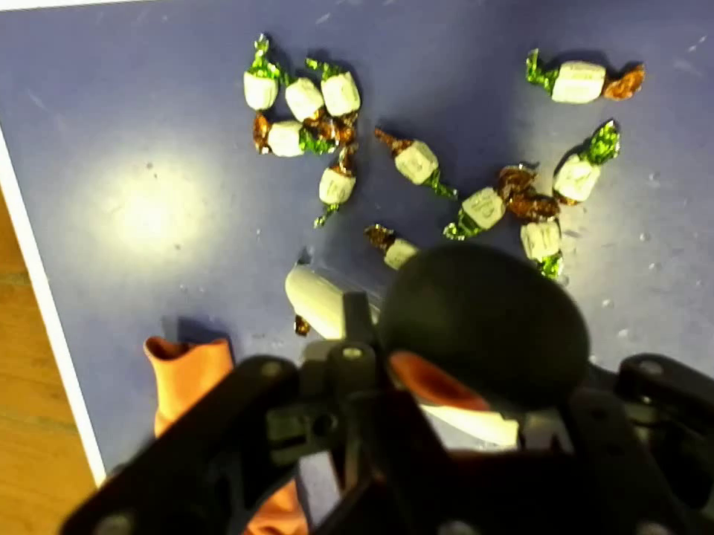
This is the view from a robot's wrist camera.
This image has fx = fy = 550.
From this vantage point, how far off is the spot at pixel (77,91)?
[A] 40.4 centimeters [B] 67.1 centimeters [C] 111.6 centimeters [D] 24.3 centimeters
[A]
What distance separates the spot at pixel (2,24) from the spot at pixel (519,146)?
[A] 39.1 centimeters [B] 81.7 centimeters
[A]
Give me the direct distance from the spot at pixel (361,148) to the spot at pixel (574,337).
[A] 45.9 centimeters [B] 14.6 centimeters [C] 81.4 centimeters [D] 25.9 centimeters
[D]
camera to the spot at pixel (574,337) distance pls
[A] 7.3 centimeters [B] 27.3 centimeters [C] 11.3 centimeters [D] 17.6 centimeters
[C]
Would you say the spot at pixel (299,355) lies more than 96 centimeters from where the camera is?
[A] Yes [B] No
[B]
Report the depth value at the spot at pixel (2,24).
[A] 40.2 centimeters [B] 56.8 centimeters [C] 28.4 centimeters
[A]
What is the distance between the spot at pixel (299,355) and the spot at pixel (77,91), measured point to point?
[A] 15.5 centimeters [B] 79.0 centimeters [C] 45.9 centimeters [D] 26.6 centimeters
[D]
